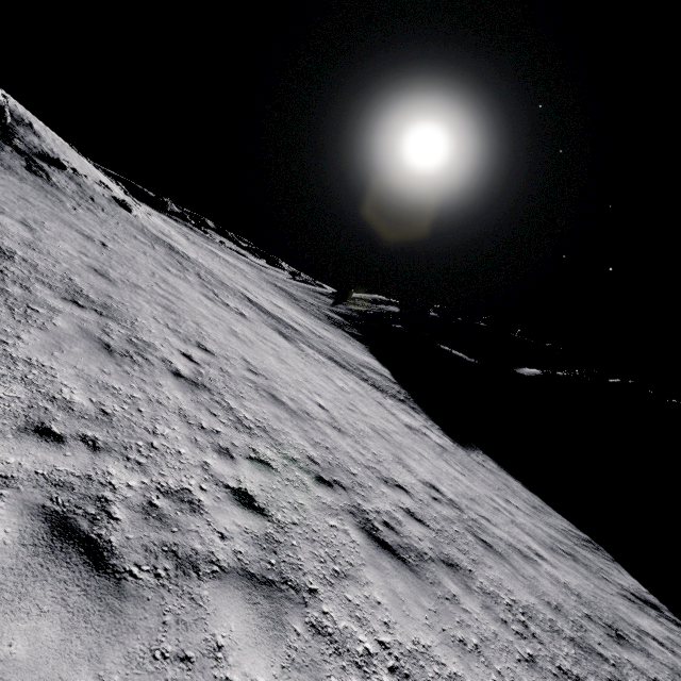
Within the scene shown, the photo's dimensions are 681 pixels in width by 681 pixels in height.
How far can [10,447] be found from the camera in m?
3.15

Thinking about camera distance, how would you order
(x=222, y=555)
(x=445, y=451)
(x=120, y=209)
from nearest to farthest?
(x=222, y=555)
(x=445, y=451)
(x=120, y=209)

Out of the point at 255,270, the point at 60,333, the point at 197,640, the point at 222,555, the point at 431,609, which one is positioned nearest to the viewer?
the point at 197,640

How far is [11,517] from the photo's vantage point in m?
2.63

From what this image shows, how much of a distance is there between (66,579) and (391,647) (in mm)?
3253

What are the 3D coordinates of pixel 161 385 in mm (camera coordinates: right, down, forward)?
(-3046, 768, 5785)

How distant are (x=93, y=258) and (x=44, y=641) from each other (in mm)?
10373

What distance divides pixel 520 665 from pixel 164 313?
10.1 m

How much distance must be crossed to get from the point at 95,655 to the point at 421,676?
3.21 meters

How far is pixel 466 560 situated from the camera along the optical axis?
6.75 meters

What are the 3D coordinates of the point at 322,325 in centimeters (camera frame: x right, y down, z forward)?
(-171, -151, 3325)

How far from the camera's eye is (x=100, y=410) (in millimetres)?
4332

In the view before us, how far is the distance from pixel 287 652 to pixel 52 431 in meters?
3.19

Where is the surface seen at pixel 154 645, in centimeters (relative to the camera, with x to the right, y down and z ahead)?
(-134, 219, 245)

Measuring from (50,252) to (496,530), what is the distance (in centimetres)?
1361

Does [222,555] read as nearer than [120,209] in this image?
Yes

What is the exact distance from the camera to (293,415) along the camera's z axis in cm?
819

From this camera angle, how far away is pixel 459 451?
666 inches

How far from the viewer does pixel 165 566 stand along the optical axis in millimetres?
3016

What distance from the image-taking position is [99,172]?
24875 millimetres

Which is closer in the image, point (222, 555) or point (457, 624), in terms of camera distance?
point (222, 555)

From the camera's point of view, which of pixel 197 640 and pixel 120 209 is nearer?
pixel 197 640

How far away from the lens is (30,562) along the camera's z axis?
245 centimetres
